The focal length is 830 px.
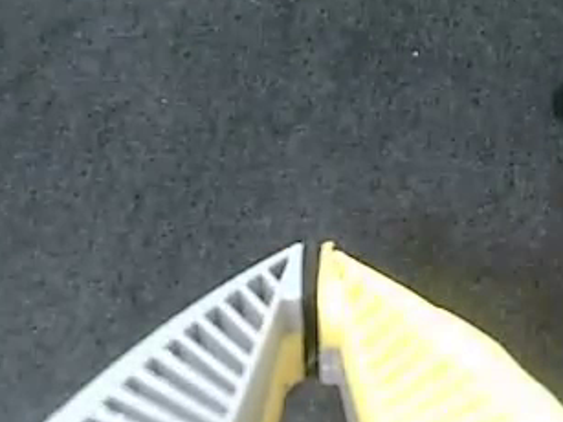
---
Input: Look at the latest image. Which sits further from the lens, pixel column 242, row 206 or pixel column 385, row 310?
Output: Pixel column 242, row 206.
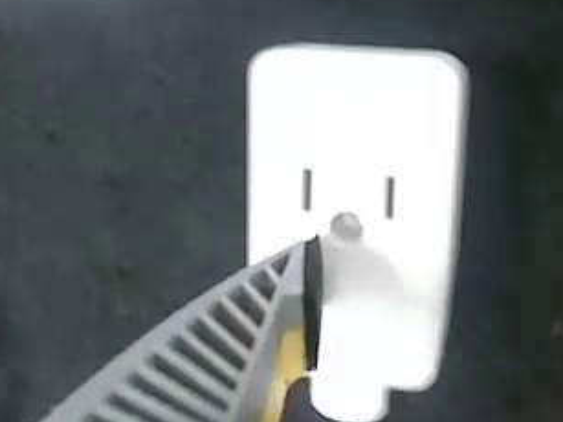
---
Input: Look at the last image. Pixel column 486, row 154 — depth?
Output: 0.132 m.
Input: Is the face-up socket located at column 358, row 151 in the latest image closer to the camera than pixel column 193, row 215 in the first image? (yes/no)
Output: Yes.
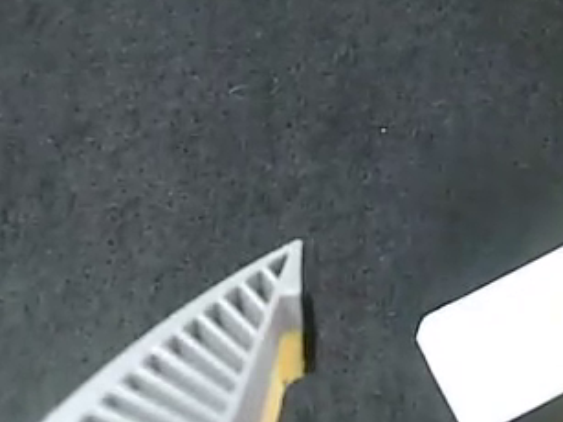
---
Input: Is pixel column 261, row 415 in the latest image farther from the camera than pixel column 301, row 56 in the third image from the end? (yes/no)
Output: No.
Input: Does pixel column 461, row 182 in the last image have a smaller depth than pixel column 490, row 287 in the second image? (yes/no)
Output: No.
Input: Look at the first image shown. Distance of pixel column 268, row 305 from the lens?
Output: 0.120 m.
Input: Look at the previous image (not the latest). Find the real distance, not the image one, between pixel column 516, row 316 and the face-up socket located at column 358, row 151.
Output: 0.040 m.
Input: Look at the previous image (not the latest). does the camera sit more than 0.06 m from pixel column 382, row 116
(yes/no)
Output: Yes.
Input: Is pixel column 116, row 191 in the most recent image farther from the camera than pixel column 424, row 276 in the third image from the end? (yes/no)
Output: Yes.
